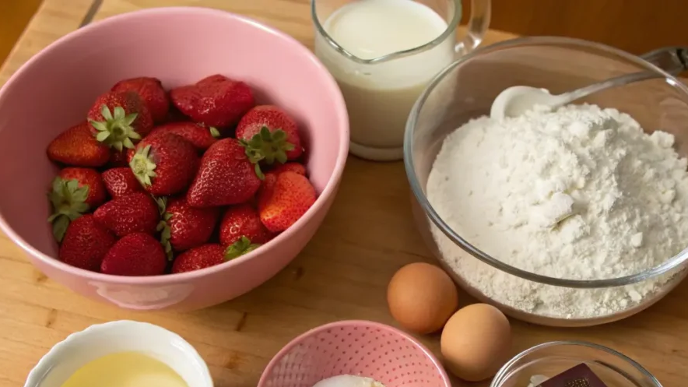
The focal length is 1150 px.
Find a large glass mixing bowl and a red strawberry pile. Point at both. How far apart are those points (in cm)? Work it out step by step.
Large glass mixing bowl: pixel (557, 78), depth: about 84.8 cm
Red strawberry pile: pixel (173, 177), depth: about 73.4 cm
Difference across the image: about 27.5 cm
Depth difference = 84.8 - 73.4 = 11.4 cm
Straight-line distance = sqrt(difference across the image^2 + depth difference^2) = sqrt(27.5^2 + 11.4^2) = 29.8 cm
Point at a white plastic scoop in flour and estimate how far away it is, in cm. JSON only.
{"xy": [553, 101], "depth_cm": 80.6}
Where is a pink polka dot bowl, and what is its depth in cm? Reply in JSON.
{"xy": [359, 360], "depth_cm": 71.9}
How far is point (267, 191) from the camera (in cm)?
74.4
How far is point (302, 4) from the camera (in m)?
0.904
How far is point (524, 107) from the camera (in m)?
0.806
